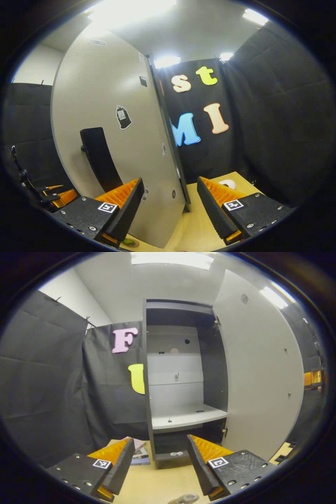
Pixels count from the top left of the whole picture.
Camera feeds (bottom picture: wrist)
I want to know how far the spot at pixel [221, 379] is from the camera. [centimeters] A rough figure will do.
54 centimeters.
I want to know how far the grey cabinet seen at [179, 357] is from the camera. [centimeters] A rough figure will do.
74 centimeters.
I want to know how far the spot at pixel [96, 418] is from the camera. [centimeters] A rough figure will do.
82 centimeters.
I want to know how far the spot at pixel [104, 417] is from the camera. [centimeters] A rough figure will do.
85 centimeters.
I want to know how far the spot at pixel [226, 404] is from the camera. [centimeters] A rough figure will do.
50 centimeters.
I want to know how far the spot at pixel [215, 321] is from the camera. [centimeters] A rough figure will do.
48 centimeters.
